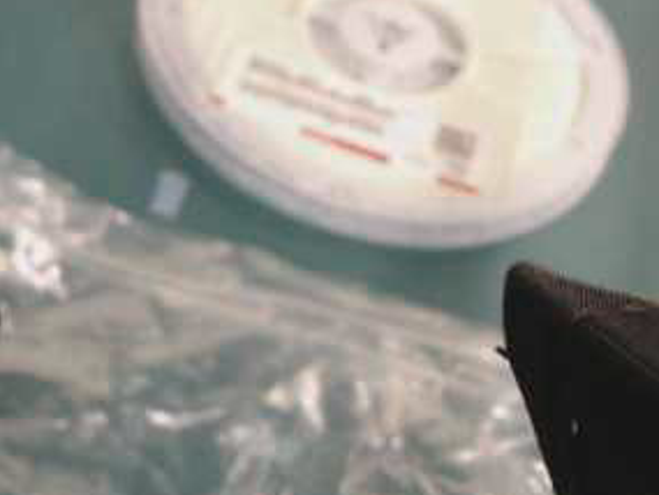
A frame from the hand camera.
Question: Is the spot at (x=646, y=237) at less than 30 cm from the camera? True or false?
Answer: false

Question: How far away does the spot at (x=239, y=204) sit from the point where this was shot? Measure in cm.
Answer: 45.8 cm

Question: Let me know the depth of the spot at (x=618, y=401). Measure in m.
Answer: 0.119 m

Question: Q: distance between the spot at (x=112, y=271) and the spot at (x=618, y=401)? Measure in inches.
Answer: 12.7 in

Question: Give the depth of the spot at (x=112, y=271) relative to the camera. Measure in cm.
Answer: 42.9 cm

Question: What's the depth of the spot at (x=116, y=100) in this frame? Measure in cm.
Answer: 47.4 cm

